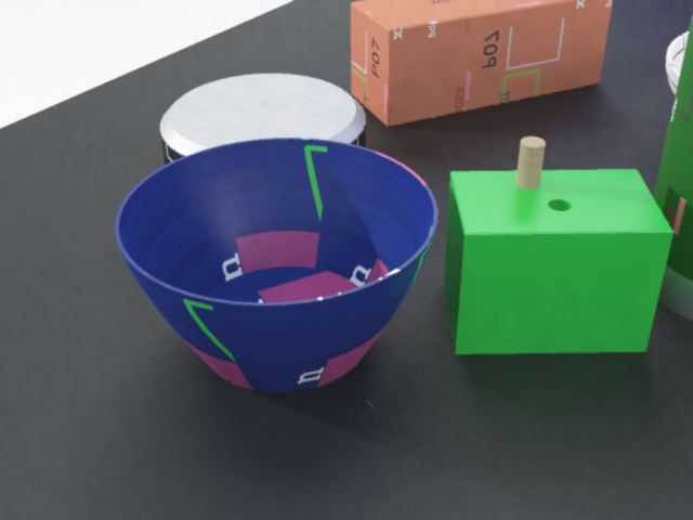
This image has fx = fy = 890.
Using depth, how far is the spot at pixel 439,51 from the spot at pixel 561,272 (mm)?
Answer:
181 mm
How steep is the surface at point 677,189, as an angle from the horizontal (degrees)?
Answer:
90°
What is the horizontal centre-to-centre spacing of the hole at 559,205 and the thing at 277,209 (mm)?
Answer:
88 mm
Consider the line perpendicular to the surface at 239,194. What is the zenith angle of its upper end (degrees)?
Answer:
69°
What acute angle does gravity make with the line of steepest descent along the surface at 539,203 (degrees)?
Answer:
90°
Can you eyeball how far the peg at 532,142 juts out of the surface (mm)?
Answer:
15 mm
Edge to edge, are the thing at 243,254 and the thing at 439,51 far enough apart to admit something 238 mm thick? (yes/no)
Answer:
no
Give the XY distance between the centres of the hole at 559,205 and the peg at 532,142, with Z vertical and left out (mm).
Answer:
16 mm
